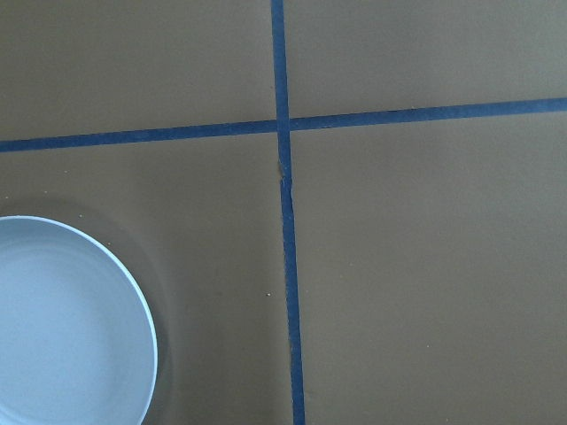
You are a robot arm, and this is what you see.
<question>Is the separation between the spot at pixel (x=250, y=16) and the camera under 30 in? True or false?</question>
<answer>True.</answer>
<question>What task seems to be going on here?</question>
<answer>No clear task can be made out, since nothing is being held or moved in view.</answer>
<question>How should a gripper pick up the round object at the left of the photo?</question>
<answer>Pinch it gently by the rim and keep it level as it lifts.</answer>
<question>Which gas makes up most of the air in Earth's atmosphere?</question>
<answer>Nitrogen</answer>
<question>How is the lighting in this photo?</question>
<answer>Fairly dim, with soft shadows</answer>
